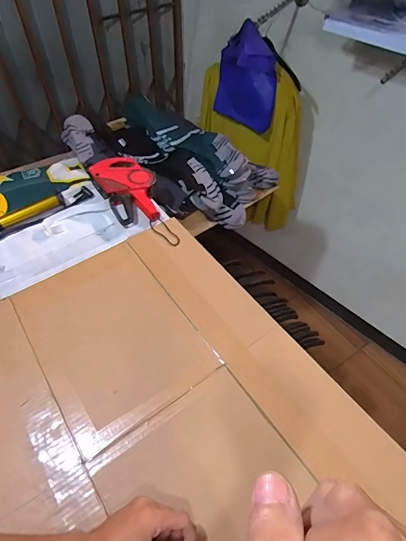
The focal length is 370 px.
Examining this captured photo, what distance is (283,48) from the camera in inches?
60.61

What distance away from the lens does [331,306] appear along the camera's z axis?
1.927 metres

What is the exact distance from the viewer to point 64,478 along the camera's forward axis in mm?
517

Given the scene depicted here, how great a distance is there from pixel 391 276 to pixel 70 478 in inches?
60.99

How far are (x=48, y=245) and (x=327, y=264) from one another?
55.97 inches

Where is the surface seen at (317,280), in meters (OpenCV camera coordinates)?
(0.605, 0.053, 1.923)

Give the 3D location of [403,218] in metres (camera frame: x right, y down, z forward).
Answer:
(0.837, -0.219, 1.523)

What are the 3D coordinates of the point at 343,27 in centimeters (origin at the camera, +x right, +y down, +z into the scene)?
(40.9, -70.8, 106.6)

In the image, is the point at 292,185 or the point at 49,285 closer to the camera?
the point at 49,285

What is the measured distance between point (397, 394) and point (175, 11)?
83.98 inches

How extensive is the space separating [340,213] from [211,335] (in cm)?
127.9

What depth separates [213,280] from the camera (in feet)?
2.354

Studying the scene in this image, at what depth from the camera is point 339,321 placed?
1.776 meters

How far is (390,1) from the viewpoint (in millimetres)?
1018

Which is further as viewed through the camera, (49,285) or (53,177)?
(53,177)

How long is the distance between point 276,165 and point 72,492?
1.383 metres

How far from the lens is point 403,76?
1.244 m

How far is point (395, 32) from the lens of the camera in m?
1.003

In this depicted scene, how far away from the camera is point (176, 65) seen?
2.067 metres

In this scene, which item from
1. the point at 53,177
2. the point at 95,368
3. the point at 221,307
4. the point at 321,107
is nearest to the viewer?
the point at 95,368

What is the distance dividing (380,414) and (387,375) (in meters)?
0.180

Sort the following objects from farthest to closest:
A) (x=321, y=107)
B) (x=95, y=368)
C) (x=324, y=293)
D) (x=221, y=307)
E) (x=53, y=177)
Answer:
(x=324, y=293), (x=321, y=107), (x=53, y=177), (x=221, y=307), (x=95, y=368)

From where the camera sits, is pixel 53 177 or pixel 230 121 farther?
pixel 230 121
